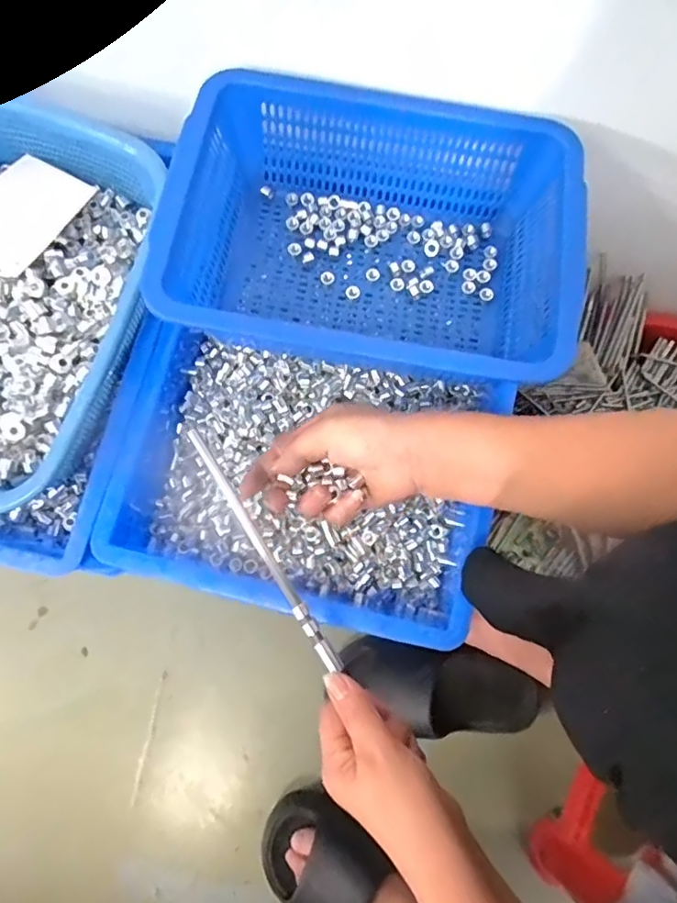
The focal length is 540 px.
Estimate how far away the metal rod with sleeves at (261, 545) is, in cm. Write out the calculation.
Endpoints: (191, 428), (337, 671)
Real span ≈ 19.7 cm
Span in pixels = √((337 - 191)² + (671 - 428)²) = 283 px
Distance = focal length × real span / span in pixels = 540 × 19.7 / 283 = 37.6 cm
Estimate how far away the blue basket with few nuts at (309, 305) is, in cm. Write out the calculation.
Endpoints: (161, 192), (584, 263)
Real span ≈ 35.8 cm
Span in pixels = √((584 - 161)² + (263 - 192)²) = 429 px
Distance = focal length × real span / span in pixels = 540 × 35.8 / 429 = 45.1 cm
